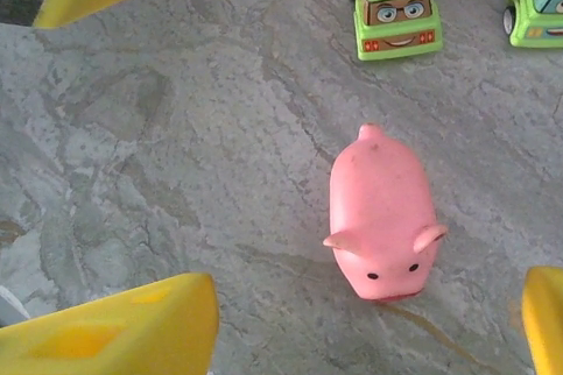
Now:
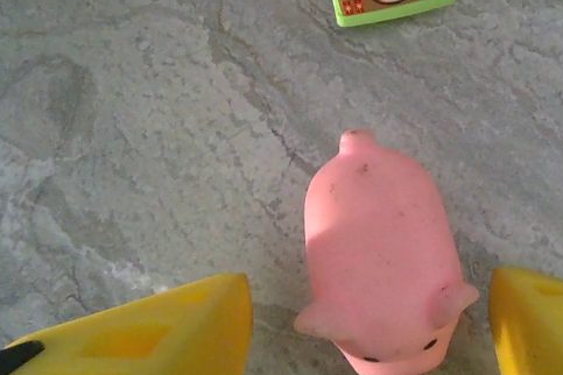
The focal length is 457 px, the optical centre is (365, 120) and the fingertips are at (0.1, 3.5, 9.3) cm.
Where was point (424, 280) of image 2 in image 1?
[412, 221]
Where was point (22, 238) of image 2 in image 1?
[108, 197]
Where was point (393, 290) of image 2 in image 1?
[390, 226]
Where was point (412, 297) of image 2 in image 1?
[402, 231]
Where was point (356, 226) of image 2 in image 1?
[367, 183]
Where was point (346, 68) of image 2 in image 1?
[362, 90]
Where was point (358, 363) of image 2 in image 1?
[361, 284]
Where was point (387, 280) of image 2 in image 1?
[386, 219]
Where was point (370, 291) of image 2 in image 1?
[375, 226]
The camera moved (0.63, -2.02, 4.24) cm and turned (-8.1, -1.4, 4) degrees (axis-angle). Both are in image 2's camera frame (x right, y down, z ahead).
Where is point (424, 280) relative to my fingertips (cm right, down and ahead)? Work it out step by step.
Same point in image 1: (412, 221)
Lens distortion: small
Without the rotation = (412, 221) rotated by (8.1, 1.4, -4) degrees = (427, 151)
Disparity in y = 151 - 280 = -129 px
Pixels from centre = 151 - 120 = 31 px
Depth = (focal length * move down - pixels from centre * move ahead) / disparity = (457 * (-2.02) - 31 * 4.24) / (-129) = (-923.14 - 131.44) / (-129) = -1054.58 / (-129) = 8.2 cm
Right of the camera = (x - centre x) * depth / focal length = (424 - 365) * 8.2 / 457 = 1.1 cm
Down from the camera = (y - centre y) * depth / focal length = (280 - 120) * 8.2 / 457 = 2.9 cm
From the fingertips = (right, down, depth) - fingertips = (1.1, 2.9, 8.2) - (0.1, 3.5, 9.3) = (1.0, -0.6, -1.1) cm
Would closing now pinch that exact spot? maybe
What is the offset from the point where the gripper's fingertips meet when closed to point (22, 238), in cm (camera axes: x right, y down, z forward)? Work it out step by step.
Same point in image 1: (108, 197)
Lens distortion: small
Without the rotation = (108, 197) rotated by (8.1, 1.4, -4) degrees = (130, 148)
Disparity in x = 130 - 22 = 108 px
Pixels from centre = 130 - 365 = -235 px
Depth = (focal length * move right - pixels from centre * move ahead) / disparity = (457 * 0.63 - (-235) * 4.24) / 108 = (287.91 - (-996.4)) / 108 = 1284.31 / 108 = 11.9 cm
Right of the camera: about -9.1 cm
Down from the camera: about 3.1 cm
From the fingertips = (right, down, depth) - fingertips = (-9.1, 3.1, 11.9) - (0.1, 3.5, 9.3) = (-9.2, -0.4, 2.6) cm
Would closing now pinch that exact spot? no
